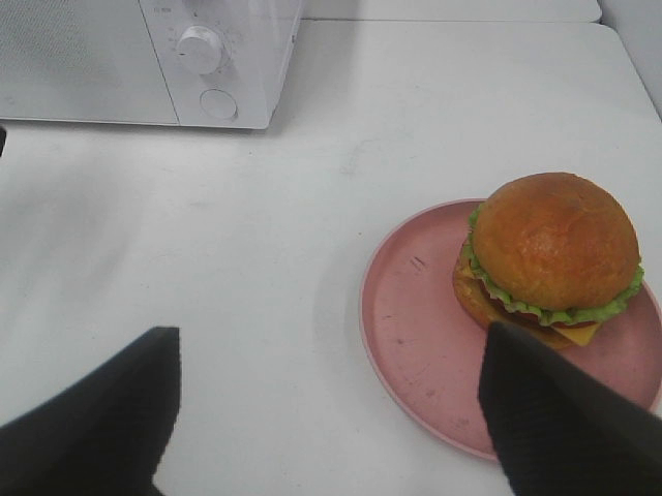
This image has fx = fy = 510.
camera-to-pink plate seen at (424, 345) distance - 38 cm
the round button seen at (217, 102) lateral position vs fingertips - Left: 10 cm
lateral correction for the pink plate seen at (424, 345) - Right
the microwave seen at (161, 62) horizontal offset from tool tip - Left: 14 cm
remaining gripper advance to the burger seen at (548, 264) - 18 cm
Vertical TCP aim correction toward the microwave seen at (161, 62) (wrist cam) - Up
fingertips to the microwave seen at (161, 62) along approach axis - 39 cm
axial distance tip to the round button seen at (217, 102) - 41 cm
